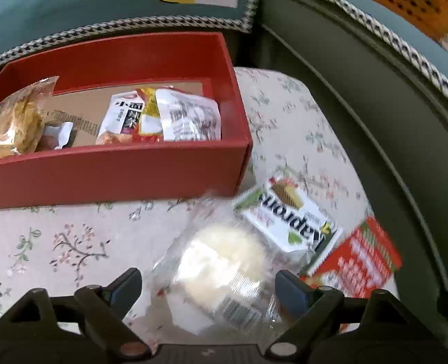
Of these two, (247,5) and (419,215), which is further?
(247,5)

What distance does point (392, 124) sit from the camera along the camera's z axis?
0.273m

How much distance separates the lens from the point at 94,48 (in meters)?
0.243

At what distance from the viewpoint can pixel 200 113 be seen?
0.737 feet

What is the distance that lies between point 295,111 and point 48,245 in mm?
299

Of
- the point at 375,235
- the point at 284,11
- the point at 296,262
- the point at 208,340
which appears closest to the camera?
the point at 208,340

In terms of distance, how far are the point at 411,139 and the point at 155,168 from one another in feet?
0.948

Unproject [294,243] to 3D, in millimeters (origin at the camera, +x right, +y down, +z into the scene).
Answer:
(53, 45, 182)

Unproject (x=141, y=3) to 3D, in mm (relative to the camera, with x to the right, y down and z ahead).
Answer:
(-152, -360, 396)

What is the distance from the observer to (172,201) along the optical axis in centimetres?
21.0

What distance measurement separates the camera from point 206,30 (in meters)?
0.492

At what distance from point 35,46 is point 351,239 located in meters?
0.610

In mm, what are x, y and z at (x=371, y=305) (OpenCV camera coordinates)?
(54, 42, 73)

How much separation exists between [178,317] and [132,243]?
6.7cm

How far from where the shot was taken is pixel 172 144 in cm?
15.7

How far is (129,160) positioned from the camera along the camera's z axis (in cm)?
16.1

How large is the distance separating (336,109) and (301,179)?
0.216 metres

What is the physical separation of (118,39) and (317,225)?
0.281 metres

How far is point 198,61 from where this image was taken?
285 mm

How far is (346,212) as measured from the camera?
0.743ft

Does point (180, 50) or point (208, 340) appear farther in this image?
point (180, 50)

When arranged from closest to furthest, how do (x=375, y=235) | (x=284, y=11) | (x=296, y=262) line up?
(x=296, y=262) → (x=375, y=235) → (x=284, y=11)

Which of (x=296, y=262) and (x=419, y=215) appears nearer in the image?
(x=296, y=262)
